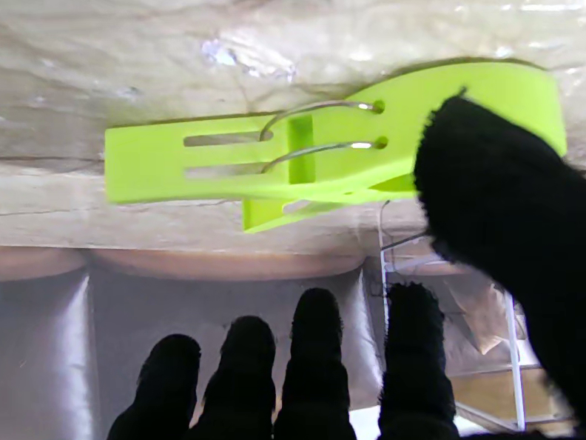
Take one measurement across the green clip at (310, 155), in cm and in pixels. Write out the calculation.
Actual size ≈ 15.5 cm
Edge pixels: (108, 194), (560, 108)
Apparent size = √((560 − 108)² + (194 − 108)²) = 460 px
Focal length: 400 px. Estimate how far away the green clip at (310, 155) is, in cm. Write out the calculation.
Depth = focal length × actual size ÷ apparent size = 400 × 15.5 ÷ 460 = 13.5 cm
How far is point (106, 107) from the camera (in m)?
0.14
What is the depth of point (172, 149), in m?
0.15
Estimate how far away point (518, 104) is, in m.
0.12
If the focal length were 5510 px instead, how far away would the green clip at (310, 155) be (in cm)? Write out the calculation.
Depth = focal length × actual size ÷ apparent size = 5510 × 15.5 ÷ 460 = 185.7 cm
